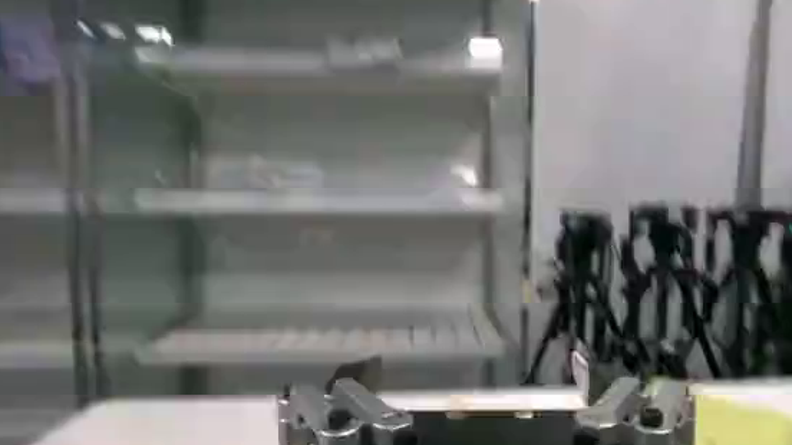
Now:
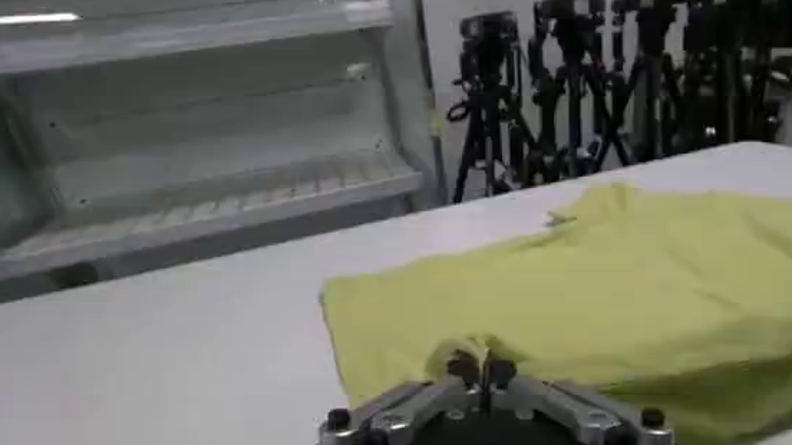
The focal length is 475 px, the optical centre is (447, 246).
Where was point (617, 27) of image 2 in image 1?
[710, 234]
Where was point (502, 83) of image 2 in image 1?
[593, 270]
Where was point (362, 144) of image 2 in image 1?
[457, 303]
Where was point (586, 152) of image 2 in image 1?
[669, 346]
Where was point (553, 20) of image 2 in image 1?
[646, 222]
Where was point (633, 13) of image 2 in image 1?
[726, 222]
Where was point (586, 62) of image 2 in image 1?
[676, 262]
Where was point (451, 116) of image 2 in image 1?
[541, 290]
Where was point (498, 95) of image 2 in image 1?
[587, 280]
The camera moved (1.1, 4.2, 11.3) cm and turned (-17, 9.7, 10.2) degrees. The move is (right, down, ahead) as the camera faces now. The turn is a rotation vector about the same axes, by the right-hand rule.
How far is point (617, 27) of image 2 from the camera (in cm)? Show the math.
Match in image 1: (710, 234)
Lens distortion: small
Without the rotation = (710, 234) rotated by (17, -9.7, -10.2) degrees = (608, 54)
Disparity in y = 54 − 27 = 27 px
Pixels from centre = 54 − 246 = -192 px
Depth = (focal length × move down − pixels from centre × move ahead) / disparity = (475 × 4.2 − (-192) × 11.3) / 27 = (1995 − (-2169.6)) / 27 = 4164.6 / 27 = 154.2 cm
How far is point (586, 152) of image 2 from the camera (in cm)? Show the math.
Match in image 1: (669, 346)
Lens distortion: small
Without the rotation = (669, 346) rotated by (17, -9.7, -10.2) degrees = (577, 171)
Disparity in y = 171 − 152 = 19 px
Pixels from centre = 171 − 246 = -75 px
Depth = (focal length × move down − pixels from centre × move ahead) / disparity = (475 × 4.2 − (-75) × 11.3) / 19 = (1995 − (-847.5)) / 19 = 2842.5 / 19 = 149.6 cm
